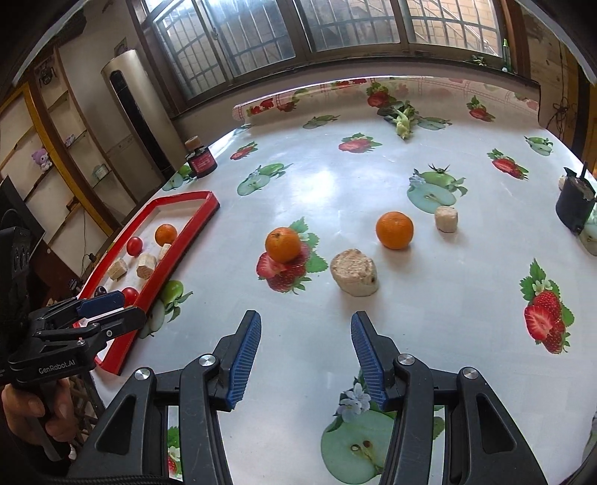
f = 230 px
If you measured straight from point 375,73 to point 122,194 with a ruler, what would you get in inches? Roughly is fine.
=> 88
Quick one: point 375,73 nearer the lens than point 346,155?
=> no
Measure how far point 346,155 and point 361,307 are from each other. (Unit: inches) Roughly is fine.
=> 10
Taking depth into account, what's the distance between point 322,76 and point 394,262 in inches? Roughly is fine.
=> 54
